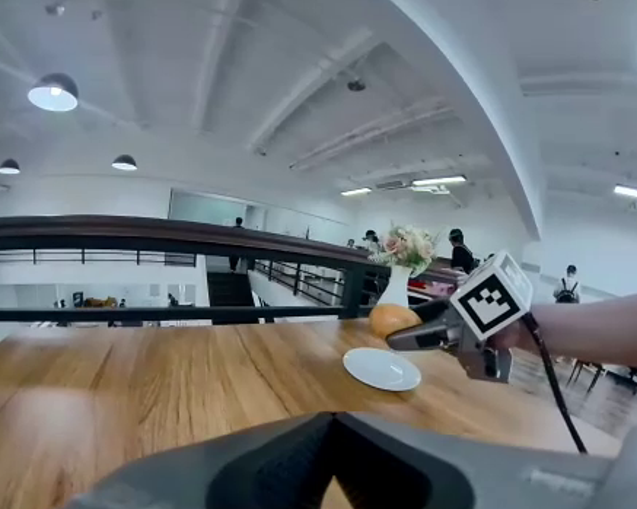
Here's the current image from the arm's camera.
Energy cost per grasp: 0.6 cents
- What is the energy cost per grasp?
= 0.6 cents
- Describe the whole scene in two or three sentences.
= A hand-held gripper with a black-and-white marker cube reaches toward a round orange-brown item near a white plate on a wooden table. A white vase of flowers stands behind it, next to a dark railing. Beyond is a large white room with hanging lamps, a staircase and several people in the background.
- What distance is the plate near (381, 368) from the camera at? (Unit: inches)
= 14.6
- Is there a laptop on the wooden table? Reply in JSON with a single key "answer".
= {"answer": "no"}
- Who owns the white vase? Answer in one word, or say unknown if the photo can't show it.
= Unknown
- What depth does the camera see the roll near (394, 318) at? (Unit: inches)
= 12.2
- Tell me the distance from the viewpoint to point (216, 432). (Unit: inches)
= 7.0
